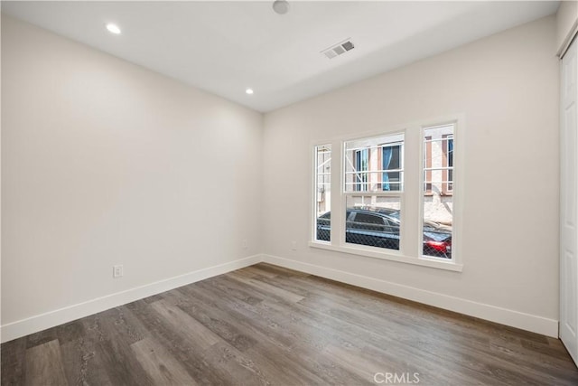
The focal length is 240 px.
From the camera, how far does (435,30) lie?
231cm

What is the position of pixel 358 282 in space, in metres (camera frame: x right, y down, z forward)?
(0.95, 1.23, 3.27)

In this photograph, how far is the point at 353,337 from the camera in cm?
212

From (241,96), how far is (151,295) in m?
3.11

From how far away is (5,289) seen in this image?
2070 mm

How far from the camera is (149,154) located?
3014mm

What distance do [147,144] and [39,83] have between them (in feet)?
3.39

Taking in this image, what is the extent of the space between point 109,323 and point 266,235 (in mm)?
2561

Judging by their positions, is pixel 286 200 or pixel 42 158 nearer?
pixel 42 158

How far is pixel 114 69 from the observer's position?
2.73 meters

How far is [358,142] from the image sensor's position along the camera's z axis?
3.42 m

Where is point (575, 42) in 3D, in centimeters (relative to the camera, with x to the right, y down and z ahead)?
(215, -113, 179)

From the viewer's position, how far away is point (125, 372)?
1.72 meters

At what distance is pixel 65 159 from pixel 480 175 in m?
4.20

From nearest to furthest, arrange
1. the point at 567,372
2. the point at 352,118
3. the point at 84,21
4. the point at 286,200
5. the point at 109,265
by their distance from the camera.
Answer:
the point at 567,372 → the point at 84,21 → the point at 109,265 → the point at 352,118 → the point at 286,200

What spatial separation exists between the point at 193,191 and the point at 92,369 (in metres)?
2.17

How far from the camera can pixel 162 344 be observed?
2.03 metres

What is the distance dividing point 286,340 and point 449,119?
2.79m

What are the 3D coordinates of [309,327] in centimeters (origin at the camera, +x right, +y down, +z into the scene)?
(19, 129, 228)

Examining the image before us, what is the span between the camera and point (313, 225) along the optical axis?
12.6 feet

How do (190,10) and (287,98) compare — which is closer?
(190,10)

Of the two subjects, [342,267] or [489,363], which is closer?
[489,363]

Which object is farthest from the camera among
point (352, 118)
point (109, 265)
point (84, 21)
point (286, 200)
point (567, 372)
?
point (286, 200)
